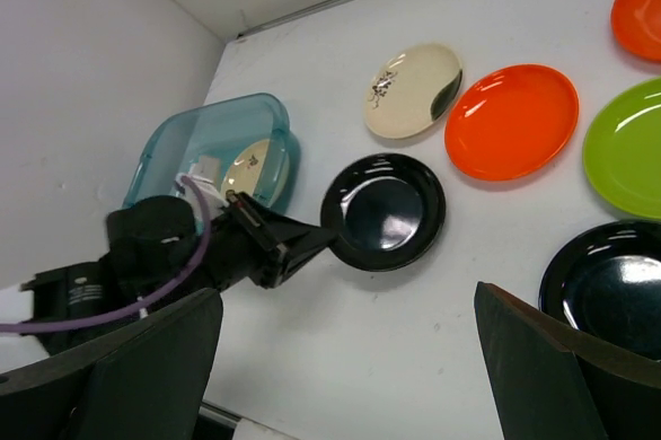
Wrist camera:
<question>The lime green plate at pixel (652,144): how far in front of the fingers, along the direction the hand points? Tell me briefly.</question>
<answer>About 253 mm, forward only.</answer>
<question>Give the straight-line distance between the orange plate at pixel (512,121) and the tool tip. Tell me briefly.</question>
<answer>Close to 431 mm.</answer>
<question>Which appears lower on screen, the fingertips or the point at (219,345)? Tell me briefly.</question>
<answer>In the image, the point at (219,345) appears lower than the fingertips.</answer>
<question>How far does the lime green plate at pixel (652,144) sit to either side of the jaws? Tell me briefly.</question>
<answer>About 280 mm to the right, I think.</answer>
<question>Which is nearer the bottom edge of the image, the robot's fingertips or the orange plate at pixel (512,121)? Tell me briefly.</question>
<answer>The robot's fingertips are closer to the bottom edge than the orange plate at pixel (512,121).</answer>
